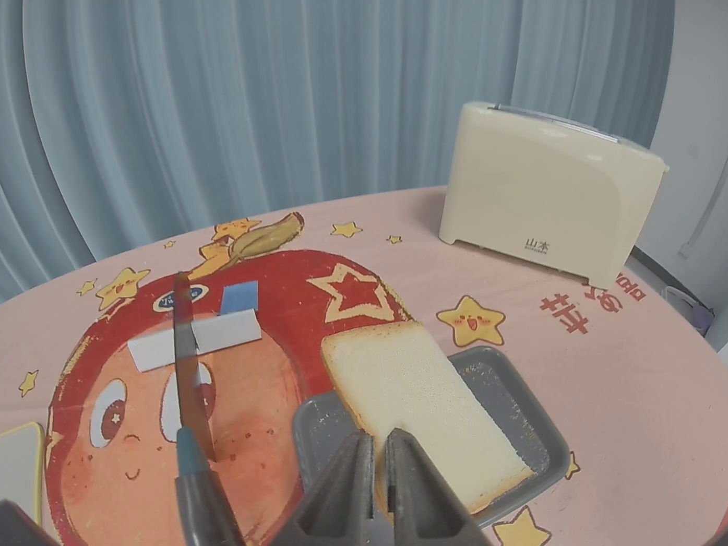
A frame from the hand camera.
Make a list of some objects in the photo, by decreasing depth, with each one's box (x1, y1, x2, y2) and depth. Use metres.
1. blue block: [220, 281, 259, 315]; 0.260 m
2. cream toaster: [439, 103, 668, 288]; 0.226 m

